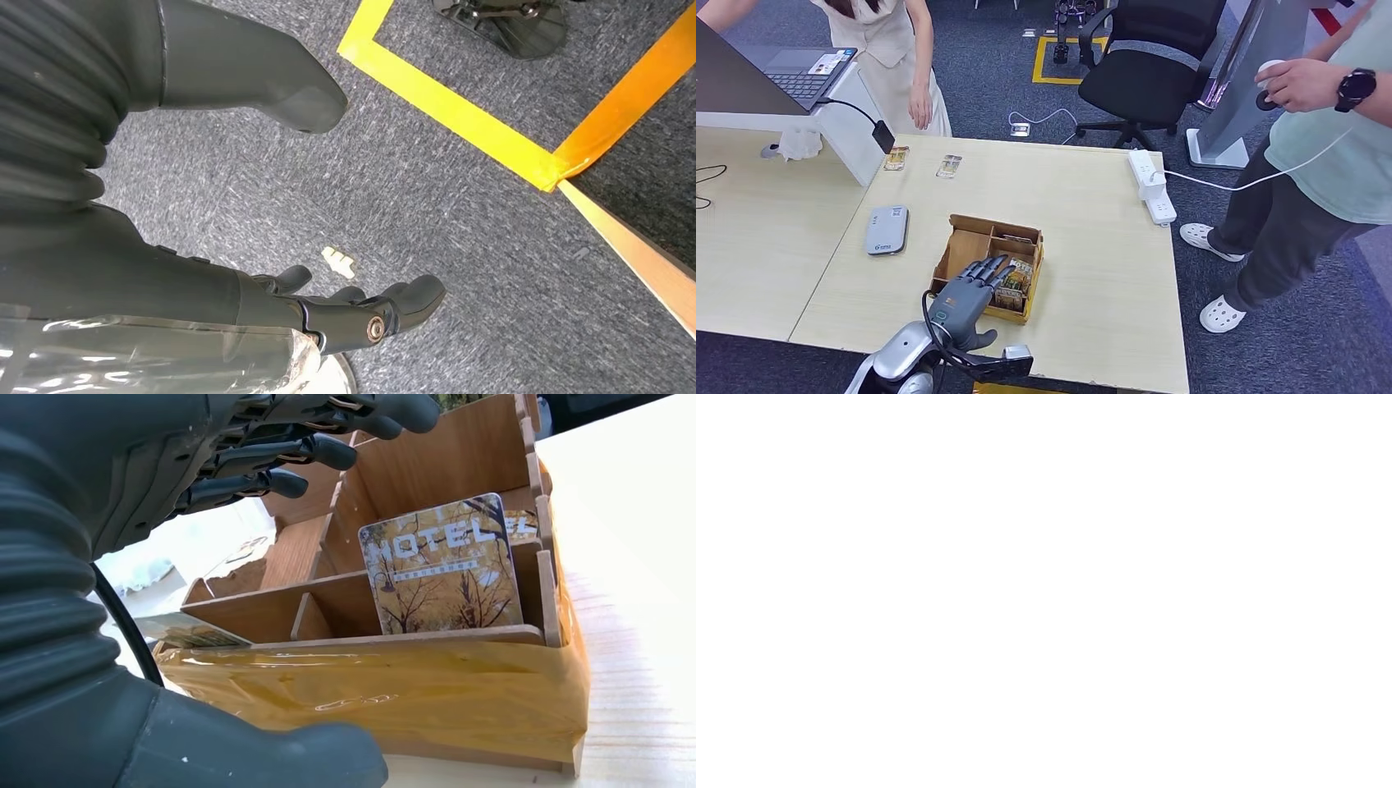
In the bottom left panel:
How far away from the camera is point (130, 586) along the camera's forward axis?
2.642ft
